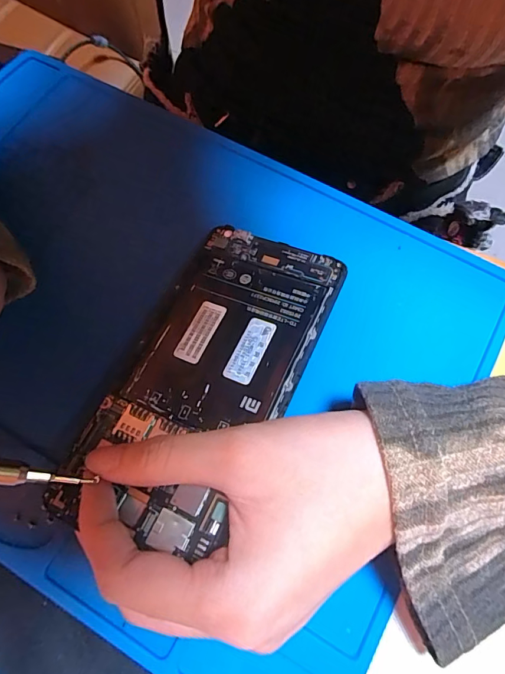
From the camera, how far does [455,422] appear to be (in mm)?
146

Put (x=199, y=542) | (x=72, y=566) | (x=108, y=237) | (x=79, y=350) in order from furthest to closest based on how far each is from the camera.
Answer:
(x=108, y=237) > (x=79, y=350) > (x=72, y=566) > (x=199, y=542)

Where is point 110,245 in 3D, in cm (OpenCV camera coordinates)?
(-7.5, -4.9, 22.8)

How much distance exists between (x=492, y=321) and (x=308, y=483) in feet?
0.442

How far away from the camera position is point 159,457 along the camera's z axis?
0.149 m

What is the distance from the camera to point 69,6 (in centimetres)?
65.0

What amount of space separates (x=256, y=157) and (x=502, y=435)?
0.613 ft

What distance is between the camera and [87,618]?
0.176 m

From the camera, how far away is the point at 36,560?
0.181m

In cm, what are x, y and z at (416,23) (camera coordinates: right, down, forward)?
(8.5, -16.3, 21.7)

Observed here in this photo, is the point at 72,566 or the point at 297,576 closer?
the point at 297,576

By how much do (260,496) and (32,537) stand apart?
111 mm

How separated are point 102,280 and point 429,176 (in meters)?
0.286

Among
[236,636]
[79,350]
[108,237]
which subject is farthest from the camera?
[108,237]

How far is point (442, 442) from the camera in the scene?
0.140 m

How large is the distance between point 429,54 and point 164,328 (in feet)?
0.710

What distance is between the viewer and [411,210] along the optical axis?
1.221 ft

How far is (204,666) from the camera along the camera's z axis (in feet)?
0.564

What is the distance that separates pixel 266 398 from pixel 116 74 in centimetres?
68.5

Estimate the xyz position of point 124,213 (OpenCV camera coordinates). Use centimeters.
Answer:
(-7.0, -6.7, 23.2)

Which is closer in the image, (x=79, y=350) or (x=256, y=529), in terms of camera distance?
(x=256, y=529)

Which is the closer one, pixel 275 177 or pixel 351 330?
pixel 351 330

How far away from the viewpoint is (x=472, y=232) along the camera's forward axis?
1.361 feet
